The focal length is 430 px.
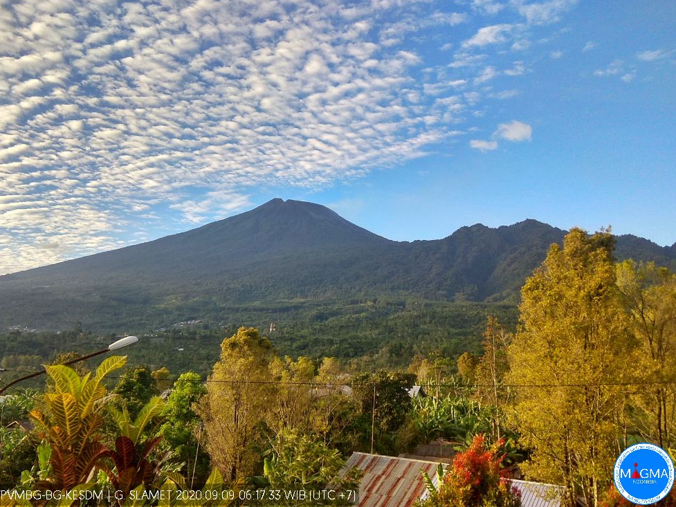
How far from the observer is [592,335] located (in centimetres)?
1004

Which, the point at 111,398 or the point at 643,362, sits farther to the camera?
the point at 643,362

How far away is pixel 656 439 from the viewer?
1552 centimetres

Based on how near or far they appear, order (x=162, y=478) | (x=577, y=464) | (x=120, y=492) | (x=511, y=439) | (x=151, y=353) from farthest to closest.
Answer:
(x=151, y=353), (x=511, y=439), (x=577, y=464), (x=162, y=478), (x=120, y=492)

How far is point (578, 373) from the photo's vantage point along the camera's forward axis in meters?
9.61

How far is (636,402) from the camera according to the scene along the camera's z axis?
13.3m

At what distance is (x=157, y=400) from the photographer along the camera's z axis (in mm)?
6831

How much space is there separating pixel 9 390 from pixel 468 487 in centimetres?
3122

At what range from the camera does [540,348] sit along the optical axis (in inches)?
406

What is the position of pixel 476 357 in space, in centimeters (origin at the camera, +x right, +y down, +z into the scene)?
(987, 748, 3079)

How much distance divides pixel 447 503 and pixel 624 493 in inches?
141

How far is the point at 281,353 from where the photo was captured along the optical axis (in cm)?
4983

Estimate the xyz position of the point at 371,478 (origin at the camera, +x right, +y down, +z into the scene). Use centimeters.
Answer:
(110, 735, 1408)

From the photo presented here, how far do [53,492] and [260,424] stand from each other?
14835mm

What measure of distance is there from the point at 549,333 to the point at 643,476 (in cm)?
320

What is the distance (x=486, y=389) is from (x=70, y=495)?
2204cm

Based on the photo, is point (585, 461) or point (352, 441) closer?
point (585, 461)

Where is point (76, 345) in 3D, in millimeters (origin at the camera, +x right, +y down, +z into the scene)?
(-31930, 11272, 52444)

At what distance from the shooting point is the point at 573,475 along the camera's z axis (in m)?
10.2

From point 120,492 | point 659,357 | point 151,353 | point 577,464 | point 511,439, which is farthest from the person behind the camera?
point 151,353

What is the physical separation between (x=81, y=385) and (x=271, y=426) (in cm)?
1389

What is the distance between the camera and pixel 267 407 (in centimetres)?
1614

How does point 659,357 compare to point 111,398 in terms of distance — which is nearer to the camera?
point 111,398
